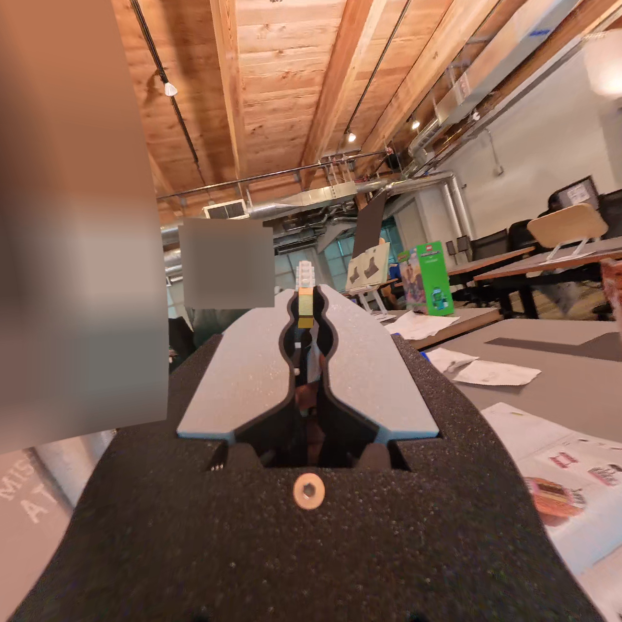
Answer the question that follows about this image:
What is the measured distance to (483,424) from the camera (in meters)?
0.065

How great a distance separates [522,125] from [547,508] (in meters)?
5.868

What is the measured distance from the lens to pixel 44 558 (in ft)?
0.510

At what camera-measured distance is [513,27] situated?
8.154ft

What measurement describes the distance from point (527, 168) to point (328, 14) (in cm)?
379.2

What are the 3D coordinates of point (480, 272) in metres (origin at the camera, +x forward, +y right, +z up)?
(2.333, 1.514, 0.343)

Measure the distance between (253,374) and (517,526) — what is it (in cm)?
6.6

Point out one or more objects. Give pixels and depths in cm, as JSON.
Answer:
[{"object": "green lego box", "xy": [432, 279], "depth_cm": 90.9}, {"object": "grey table", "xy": [555, 363], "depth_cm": 46.5}]

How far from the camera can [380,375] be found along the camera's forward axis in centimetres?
7.9

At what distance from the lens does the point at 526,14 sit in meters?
2.363

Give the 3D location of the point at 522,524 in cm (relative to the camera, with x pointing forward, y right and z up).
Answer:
(4.8, 3.9, -4.0)

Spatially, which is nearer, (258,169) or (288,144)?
(288,144)

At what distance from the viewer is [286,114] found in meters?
3.608

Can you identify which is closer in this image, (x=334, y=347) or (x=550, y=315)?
(x=334, y=347)

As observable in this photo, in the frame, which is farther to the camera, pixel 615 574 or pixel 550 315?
pixel 550 315

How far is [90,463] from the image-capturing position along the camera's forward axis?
213 millimetres

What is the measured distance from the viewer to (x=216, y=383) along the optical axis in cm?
7.5

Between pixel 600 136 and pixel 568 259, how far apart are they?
3.535 metres
